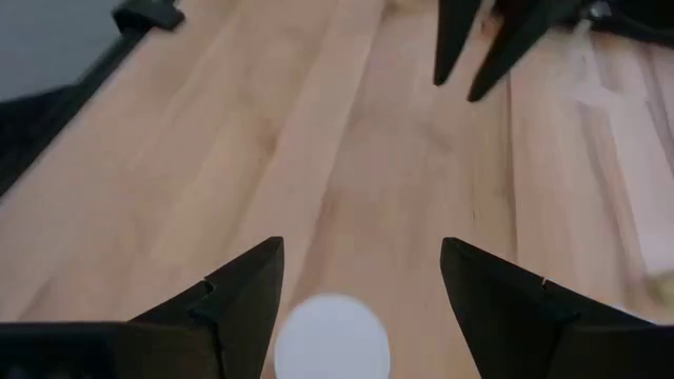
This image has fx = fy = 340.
Work out how far the gripper fingertips are from the white round cap located at [333, 340]. I need it in metres.
Answer:
0.050
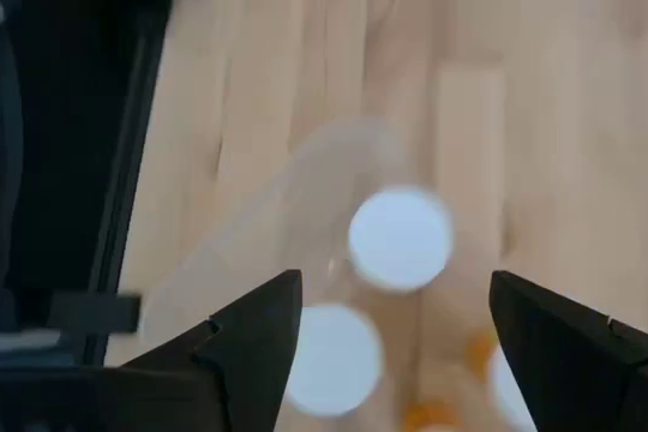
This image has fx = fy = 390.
Work out how far the gripper fingertips are from the white round cap located at [400, 229]. I need it in metres.
Answer:
0.060
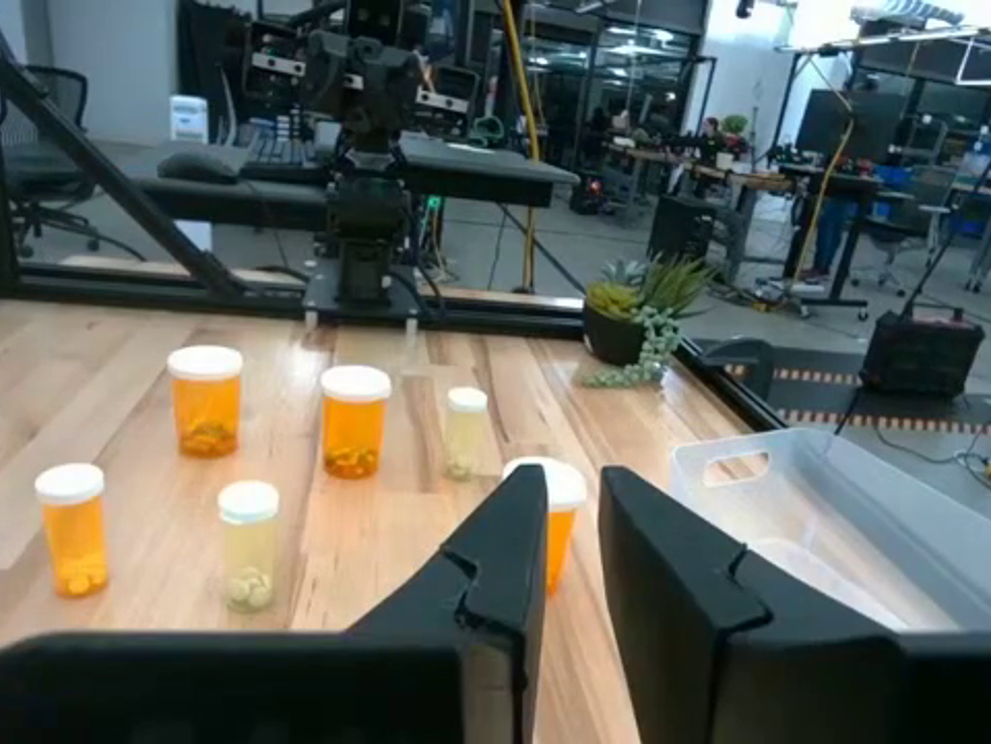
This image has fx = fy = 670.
Work out how far the gripper fingertips are from the round white cap located at [69, 484]. I need it in metres.
Answer:
0.294
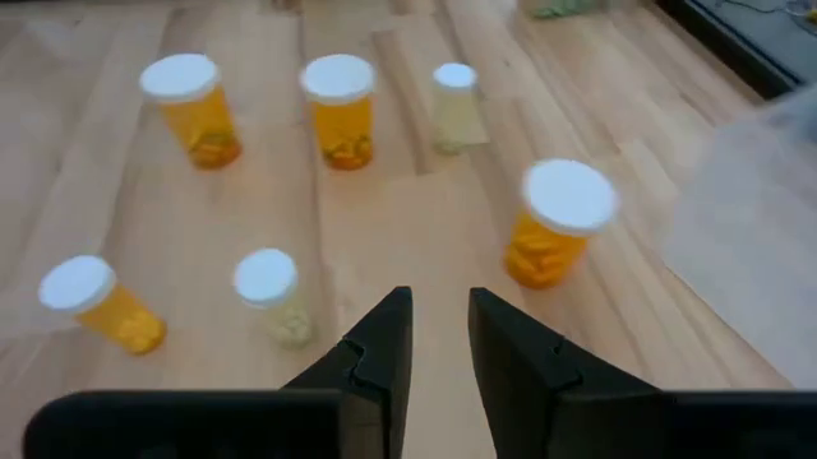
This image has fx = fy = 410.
Work out how far the gripper fingertips are from the small medicine bottle located at [83, 292]. I need it in metres.
Answer:
0.161
